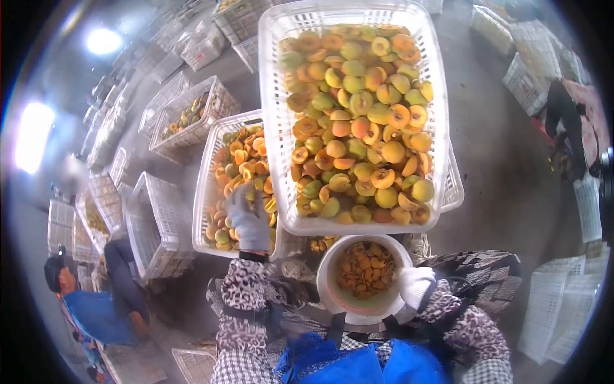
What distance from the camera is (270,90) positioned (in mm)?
349

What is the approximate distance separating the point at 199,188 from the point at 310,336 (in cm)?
61.4

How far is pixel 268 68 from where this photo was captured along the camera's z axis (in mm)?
326

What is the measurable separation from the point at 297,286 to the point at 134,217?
116.9 centimetres

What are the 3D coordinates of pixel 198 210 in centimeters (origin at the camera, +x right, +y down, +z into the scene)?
(-43.2, 4.8, 63.1)

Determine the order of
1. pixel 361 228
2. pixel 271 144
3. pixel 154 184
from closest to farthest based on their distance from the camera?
1. pixel 271 144
2. pixel 361 228
3. pixel 154 184

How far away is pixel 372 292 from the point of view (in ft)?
2.153

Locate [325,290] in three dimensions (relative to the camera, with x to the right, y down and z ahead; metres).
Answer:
(0.027, 0.273, 0.533)

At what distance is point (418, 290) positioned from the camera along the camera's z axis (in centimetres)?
32.7

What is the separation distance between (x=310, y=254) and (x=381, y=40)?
74.8cm

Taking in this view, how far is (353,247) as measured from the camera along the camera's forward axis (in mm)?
708

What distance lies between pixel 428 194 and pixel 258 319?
16.70 inches

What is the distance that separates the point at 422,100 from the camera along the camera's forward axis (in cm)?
33.3

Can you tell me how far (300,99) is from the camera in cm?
43.9

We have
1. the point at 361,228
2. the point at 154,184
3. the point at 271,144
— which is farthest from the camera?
the point at 154,184

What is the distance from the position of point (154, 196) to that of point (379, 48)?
1116 mm

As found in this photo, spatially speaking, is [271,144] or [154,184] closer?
[271,144]

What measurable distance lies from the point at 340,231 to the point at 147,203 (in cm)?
122.0

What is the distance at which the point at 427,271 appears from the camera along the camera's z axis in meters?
0.363

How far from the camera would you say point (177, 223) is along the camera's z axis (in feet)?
2.702

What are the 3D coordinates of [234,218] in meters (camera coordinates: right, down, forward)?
(-0.160, 0.041, 0.359)

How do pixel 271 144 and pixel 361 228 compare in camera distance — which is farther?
pixel 361 228
